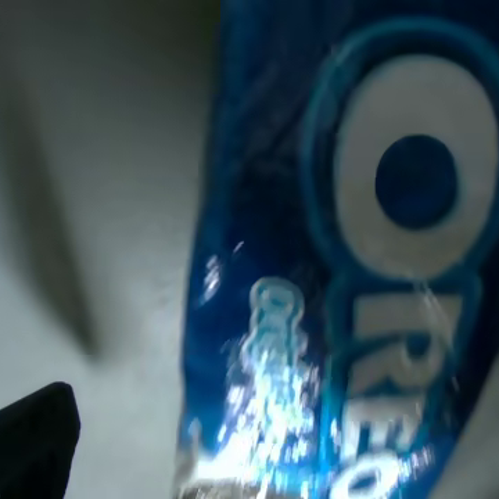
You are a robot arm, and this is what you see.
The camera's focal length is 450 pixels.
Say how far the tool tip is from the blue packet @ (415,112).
66 millimetres
